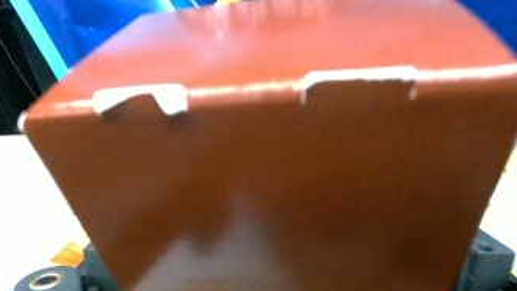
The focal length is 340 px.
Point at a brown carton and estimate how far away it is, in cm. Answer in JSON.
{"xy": [285, 196], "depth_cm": 4.1}
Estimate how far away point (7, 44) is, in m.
1.245
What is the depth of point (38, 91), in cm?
138.9
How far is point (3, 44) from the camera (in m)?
1.237
